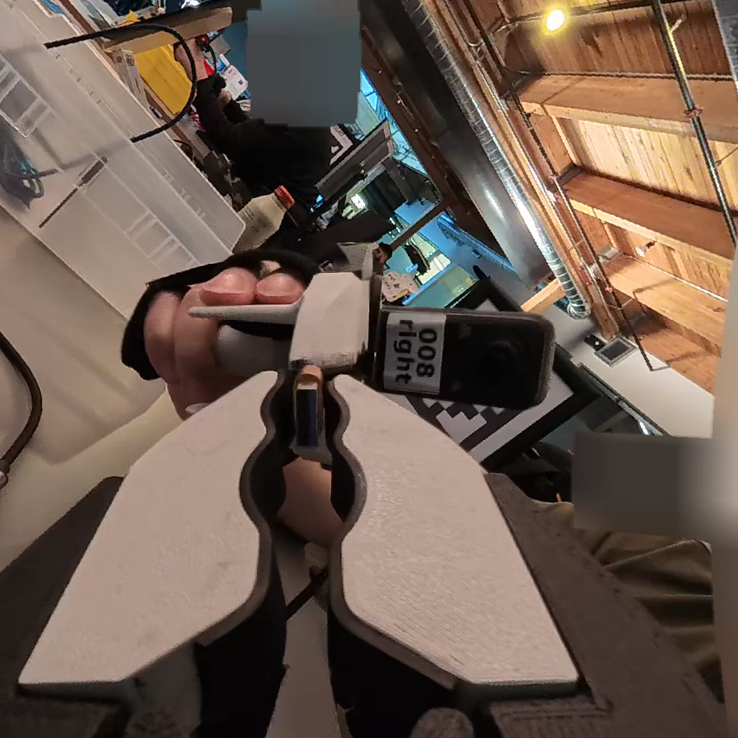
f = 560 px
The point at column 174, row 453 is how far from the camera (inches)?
Looks like 3.8 inches.
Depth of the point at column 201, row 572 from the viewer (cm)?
The point at column 201, row 572 sits about 7.3 centimetres away.
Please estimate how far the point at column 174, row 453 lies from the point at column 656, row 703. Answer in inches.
Looks like 3.0 inches.
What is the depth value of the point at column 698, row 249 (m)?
Somewhere near 4.971 metres.
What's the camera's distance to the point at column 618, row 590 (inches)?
3.0 inches, roughly.
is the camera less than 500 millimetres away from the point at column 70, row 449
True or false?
true
